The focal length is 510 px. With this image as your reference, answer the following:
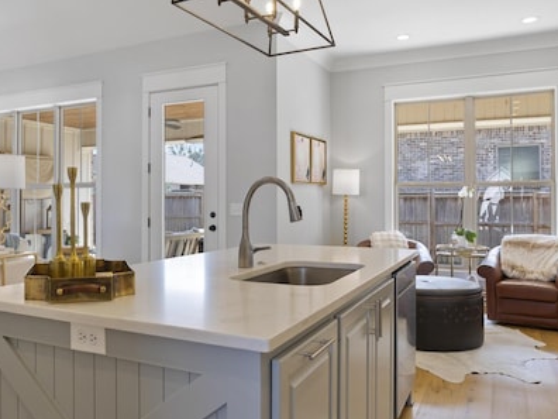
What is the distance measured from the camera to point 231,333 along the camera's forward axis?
1149 millimetres

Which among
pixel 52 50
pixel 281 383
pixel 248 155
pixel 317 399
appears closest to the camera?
pixel 281 383

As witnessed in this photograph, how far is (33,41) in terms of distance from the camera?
564 cm

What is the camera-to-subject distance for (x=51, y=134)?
19.8 ft

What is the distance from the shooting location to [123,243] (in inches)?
214

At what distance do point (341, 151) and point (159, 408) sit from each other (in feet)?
17.2

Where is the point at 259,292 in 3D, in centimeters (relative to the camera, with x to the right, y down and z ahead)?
(-6, 27, 166)

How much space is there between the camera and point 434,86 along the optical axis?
5860 millimetres

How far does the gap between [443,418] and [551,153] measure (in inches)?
147

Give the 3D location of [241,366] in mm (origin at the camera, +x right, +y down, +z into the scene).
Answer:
(-87, 356, 1150)

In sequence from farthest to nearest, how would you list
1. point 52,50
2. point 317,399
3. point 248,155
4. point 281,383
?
1. point 52,50
2. point 248,155
3. point 317,399
4. point 281,383

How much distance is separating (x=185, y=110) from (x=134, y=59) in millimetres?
880

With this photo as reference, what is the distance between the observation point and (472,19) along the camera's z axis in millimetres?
4963

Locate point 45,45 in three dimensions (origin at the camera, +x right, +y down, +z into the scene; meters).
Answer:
(-2.71, -1.90, 5.67)

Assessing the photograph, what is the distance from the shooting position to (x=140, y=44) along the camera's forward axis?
17.4ft

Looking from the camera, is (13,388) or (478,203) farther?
(478,203)

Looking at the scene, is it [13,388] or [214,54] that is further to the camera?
[214,54]

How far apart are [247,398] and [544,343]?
3926 millimetres

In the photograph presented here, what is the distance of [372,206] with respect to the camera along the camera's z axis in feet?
20.1

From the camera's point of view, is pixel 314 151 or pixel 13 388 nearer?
pixel 13 388

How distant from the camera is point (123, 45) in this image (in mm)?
5380

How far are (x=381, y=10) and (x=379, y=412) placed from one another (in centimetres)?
374

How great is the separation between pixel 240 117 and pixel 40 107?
2857mm
